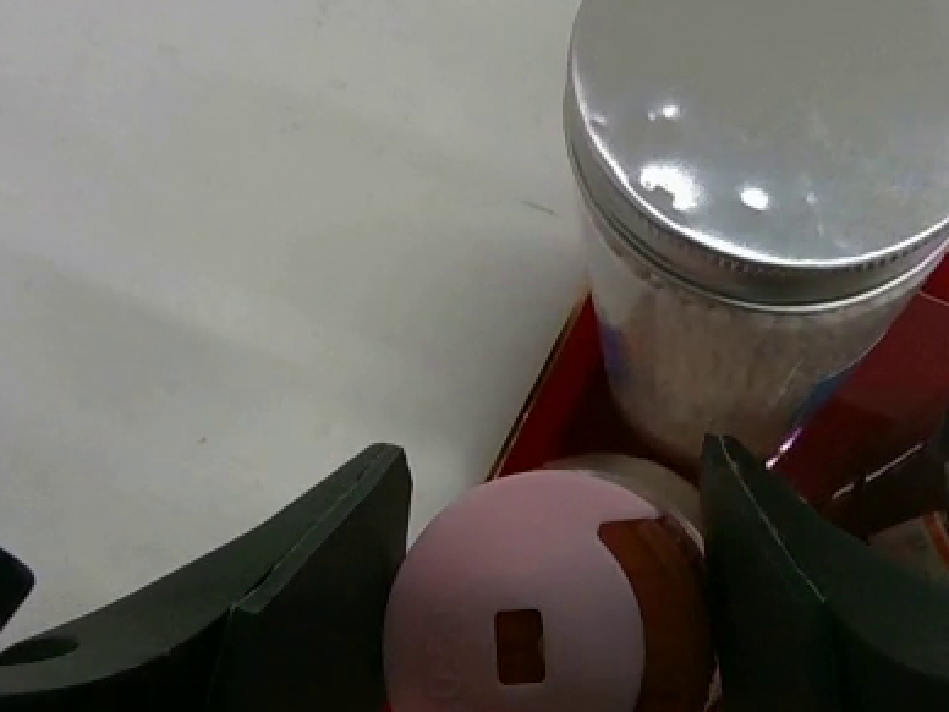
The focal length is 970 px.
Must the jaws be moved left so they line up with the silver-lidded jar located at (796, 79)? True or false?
False.
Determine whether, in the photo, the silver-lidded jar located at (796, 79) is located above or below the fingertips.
Above.
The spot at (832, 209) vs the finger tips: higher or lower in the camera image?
Higher.
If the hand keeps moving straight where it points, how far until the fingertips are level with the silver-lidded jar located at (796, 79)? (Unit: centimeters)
1.9
